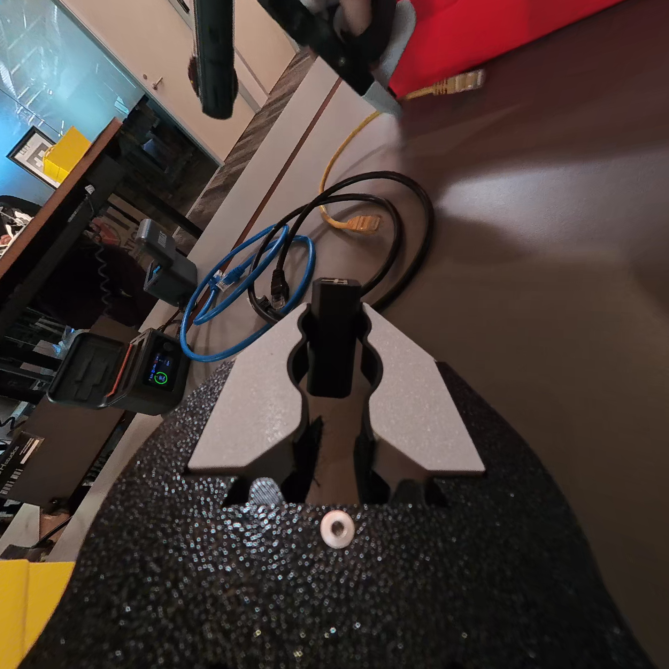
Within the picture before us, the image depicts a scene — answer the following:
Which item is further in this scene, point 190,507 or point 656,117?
point 656,117

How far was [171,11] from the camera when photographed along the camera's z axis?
9.782 ft

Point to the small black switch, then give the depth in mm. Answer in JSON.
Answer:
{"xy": [333, 340], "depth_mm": 121}

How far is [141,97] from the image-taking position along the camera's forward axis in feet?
9.737

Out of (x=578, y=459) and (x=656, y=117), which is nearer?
(x=578, y=459)

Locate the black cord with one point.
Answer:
[398, 224]

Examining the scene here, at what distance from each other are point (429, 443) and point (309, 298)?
7.40 inches

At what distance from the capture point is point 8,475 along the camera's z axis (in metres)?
0.356

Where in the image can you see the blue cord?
[254, 279]

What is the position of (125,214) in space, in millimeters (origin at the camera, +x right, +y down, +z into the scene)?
(-1500, -862, 2016)

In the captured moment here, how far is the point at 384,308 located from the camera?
18.9 centimetres

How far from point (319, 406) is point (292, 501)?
0.183ft

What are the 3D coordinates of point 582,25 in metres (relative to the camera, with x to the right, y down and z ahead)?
(0.177, -0.221, 0.201)

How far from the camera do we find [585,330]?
0.120 metres

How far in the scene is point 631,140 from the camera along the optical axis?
0.477 feet

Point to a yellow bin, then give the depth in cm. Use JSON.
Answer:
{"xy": [21, 597], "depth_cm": 12.7}

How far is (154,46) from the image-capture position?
2938 millimetres

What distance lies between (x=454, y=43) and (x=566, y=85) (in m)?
0.113

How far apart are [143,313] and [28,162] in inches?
42.67

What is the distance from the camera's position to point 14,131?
2.405 metres

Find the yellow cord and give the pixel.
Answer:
(363,224)

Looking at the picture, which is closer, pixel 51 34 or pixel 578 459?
pixel 578 459

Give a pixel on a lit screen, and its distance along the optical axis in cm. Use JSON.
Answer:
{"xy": [152, 373], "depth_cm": 26.9}
